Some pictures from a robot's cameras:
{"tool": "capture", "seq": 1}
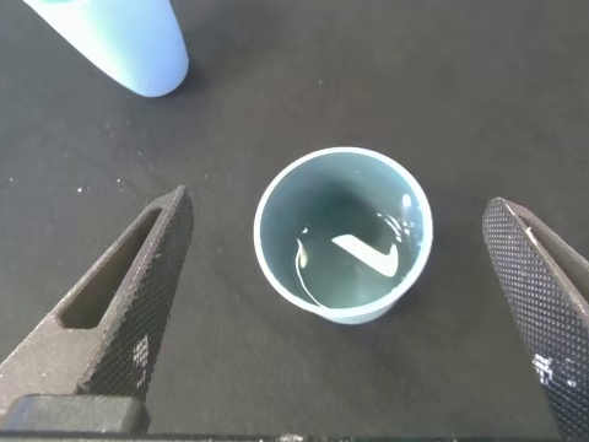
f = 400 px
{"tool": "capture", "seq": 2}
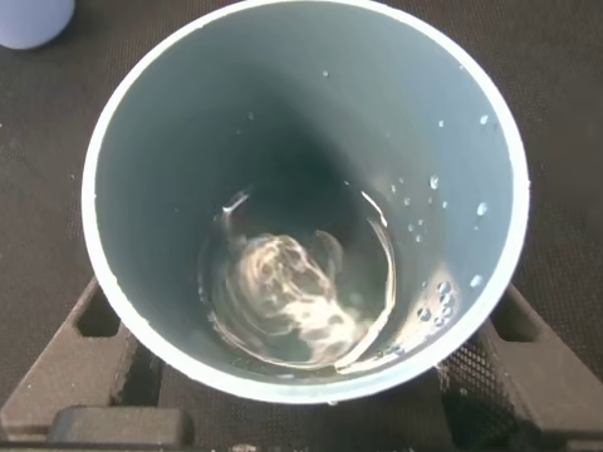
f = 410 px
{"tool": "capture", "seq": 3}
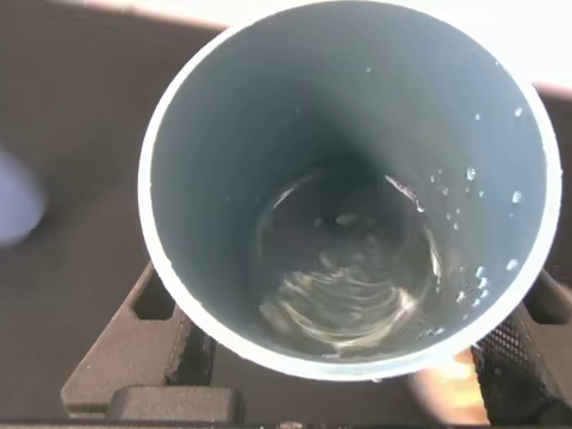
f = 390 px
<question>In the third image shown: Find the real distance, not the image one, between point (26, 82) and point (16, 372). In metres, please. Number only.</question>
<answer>0.325</answer>
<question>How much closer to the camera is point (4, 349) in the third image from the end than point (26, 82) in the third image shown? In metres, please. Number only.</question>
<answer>0.180</answer>
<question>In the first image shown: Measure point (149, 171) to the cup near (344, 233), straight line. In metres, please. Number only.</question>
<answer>0.157</answer>
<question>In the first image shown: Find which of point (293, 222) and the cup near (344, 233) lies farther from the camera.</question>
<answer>cup near (344, 233)</answer>
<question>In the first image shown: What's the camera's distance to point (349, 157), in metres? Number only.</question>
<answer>0.174</answer>
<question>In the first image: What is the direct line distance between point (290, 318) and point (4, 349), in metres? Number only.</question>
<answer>0.204</answer>
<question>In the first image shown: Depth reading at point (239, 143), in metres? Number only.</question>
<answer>0.297</answer>
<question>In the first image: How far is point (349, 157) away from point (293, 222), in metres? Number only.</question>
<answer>0.052</answer>
